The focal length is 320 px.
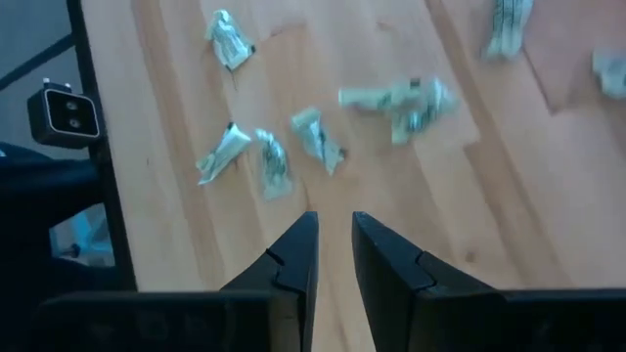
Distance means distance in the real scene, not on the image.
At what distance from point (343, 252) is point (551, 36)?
0.203 metres

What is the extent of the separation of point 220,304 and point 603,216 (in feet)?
0.806

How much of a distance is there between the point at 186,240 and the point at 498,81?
276 millimetres

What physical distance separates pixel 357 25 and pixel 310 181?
5.03 inches

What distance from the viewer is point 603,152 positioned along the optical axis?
195 millimetres

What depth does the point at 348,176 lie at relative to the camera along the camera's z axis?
0.242 metres

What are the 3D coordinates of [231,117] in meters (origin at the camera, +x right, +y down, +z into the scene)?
(-0.070, -0.049, 0.277)

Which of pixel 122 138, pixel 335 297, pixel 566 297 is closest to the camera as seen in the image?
pixel 566 297

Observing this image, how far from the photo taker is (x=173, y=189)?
0.290 meters

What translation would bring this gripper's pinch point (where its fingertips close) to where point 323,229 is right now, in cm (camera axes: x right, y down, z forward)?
(-0.1, 2.4, 13.6)

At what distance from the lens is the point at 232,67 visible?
0.276 m

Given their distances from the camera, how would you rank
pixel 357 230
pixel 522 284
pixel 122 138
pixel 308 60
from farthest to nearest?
pixel 122 138 → pixel 308 60 → pixel 522 284 → pixel 357 230

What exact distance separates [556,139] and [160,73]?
0.328 metres

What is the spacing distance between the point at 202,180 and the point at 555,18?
282 mm

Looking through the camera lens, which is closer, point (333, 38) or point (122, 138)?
point (333, 38)

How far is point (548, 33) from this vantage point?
20.9 cm

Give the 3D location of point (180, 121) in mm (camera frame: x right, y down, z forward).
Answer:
(-121, -49, 294)

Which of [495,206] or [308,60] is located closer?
[495,206]

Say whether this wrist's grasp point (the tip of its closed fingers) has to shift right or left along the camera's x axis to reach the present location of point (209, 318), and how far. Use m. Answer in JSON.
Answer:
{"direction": "left", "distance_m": 0.021}

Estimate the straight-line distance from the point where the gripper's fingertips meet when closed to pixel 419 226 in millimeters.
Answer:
134

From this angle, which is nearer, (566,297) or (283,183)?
(566,297)

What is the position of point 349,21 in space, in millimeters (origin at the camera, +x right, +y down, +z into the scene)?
(31, -122, 252)

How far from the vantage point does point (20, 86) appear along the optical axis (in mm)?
1688

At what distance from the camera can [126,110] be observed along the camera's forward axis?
12.39 inches

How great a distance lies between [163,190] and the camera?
0.963 feet

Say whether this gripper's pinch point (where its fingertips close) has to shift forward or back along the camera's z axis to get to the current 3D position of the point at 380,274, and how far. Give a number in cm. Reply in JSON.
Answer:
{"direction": "back", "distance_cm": 2.9}

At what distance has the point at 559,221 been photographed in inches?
7.82
